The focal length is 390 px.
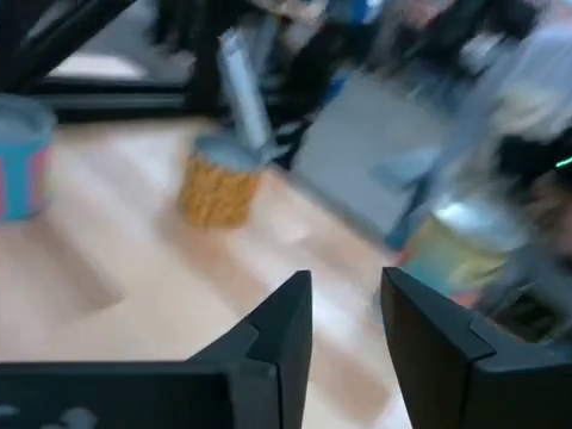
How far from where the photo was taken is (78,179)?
0.314m

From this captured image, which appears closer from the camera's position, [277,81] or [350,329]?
[350,329]

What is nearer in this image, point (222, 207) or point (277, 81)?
point (222, 207)

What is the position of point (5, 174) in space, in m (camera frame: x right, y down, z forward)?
(-0.167, -0.024, 0.239)

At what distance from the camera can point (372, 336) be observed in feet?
0.892

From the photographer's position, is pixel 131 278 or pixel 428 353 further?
pixel 131 278

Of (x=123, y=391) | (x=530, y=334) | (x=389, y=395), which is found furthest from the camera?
(x=530, y=334)

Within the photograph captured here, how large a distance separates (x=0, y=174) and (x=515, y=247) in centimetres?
31.9

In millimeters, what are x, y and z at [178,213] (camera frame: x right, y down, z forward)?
(-87, 0, 318)

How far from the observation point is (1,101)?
0.256m

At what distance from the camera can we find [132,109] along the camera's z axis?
0.420 meters

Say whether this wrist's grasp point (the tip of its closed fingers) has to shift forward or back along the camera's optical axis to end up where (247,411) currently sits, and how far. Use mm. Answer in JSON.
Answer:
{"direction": "back", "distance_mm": 68}

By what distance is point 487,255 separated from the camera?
238mm

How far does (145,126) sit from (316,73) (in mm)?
311

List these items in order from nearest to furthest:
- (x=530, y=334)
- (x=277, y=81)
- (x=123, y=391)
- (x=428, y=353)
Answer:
(x=123, y=391) → (x=428, y=353) → (x=530, y=334) → (x=277, y=81)

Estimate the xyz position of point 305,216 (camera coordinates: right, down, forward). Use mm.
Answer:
(20, 2, 379)

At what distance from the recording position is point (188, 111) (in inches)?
18.82

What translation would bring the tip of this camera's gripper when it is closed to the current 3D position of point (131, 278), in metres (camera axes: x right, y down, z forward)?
(-0.114, 0.020, 0.140)

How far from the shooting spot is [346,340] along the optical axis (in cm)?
26.2

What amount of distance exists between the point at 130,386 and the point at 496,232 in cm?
25.6

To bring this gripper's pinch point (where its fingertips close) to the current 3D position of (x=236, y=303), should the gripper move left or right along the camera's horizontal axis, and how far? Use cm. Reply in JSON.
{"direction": "left", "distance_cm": 5.0}

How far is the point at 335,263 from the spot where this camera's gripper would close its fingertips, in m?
0.225

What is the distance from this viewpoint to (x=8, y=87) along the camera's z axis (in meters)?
0.336

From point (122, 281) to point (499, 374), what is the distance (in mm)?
235

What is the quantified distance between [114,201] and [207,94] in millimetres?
219

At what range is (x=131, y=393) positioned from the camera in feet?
0.120

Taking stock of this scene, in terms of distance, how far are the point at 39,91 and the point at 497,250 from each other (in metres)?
0.406
